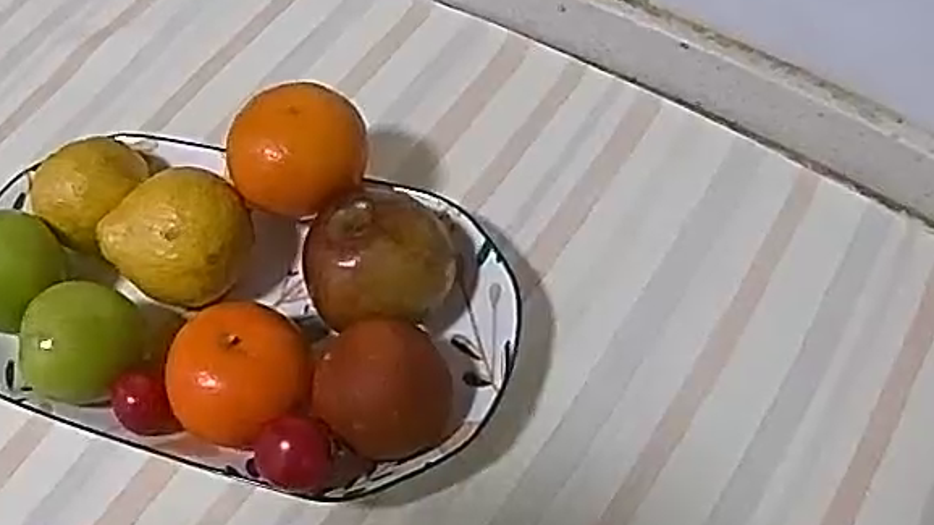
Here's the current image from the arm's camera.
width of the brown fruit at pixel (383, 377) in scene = 2.2 inches.
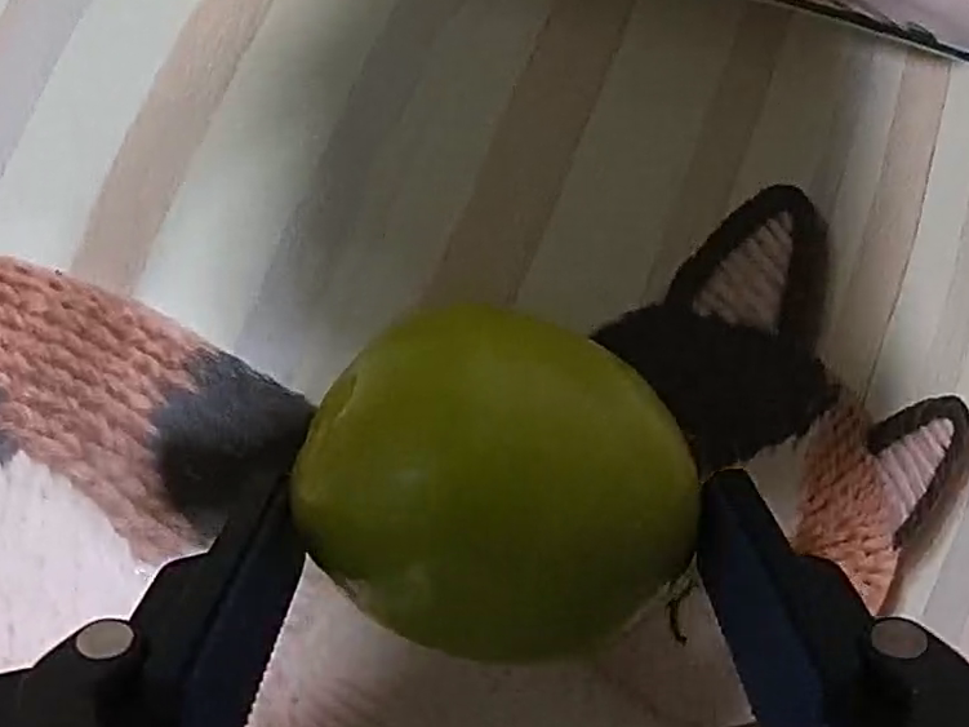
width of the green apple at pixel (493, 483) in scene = 2.0 inches.
